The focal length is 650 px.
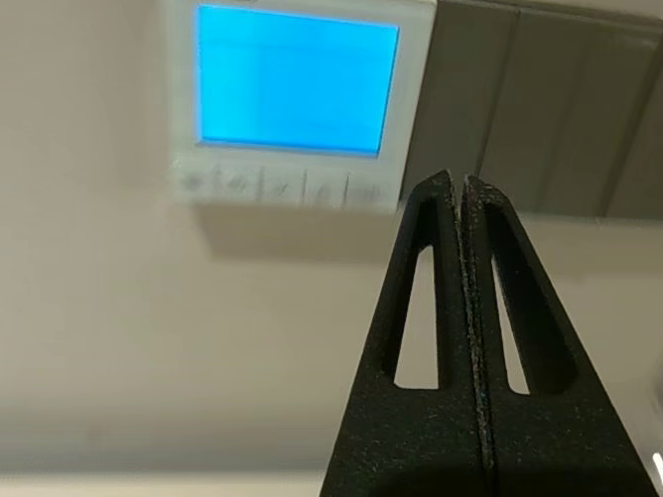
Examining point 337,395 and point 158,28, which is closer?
point 158,28

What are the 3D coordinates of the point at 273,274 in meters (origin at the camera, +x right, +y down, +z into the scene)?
(-0.026, 0.012, 0.305)

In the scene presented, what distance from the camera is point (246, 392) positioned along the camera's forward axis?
1.165ft

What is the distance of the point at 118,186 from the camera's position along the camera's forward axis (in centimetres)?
27.3

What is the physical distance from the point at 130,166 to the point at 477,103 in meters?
0.140

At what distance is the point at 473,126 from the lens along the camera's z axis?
23.8 cm

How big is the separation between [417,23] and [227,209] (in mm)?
116

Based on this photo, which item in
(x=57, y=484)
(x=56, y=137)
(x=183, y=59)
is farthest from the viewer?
(x=57, y=484)

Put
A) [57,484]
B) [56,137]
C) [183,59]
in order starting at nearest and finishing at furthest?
[183,59]
[56,137]
[57,484]

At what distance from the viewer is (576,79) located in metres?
0.227

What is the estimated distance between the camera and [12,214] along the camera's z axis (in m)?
0.281

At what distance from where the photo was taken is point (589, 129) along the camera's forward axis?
23.9 cm

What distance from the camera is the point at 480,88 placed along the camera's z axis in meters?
0.229

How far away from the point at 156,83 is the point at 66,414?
0.662 ft

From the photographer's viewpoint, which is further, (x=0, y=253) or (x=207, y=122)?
(x=0, y=253)

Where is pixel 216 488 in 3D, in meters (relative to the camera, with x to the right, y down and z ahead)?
(-0.060, 0.129, 0.362)

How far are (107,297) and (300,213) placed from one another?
0.329ft

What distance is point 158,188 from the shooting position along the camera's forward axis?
0.274m

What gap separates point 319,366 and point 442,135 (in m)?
0.156

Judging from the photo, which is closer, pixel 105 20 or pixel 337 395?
pixel 105 20

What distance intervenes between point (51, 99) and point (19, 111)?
0.045ft

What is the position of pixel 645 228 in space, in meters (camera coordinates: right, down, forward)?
(0.149, -0.009, 0.291)

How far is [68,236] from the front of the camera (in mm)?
288
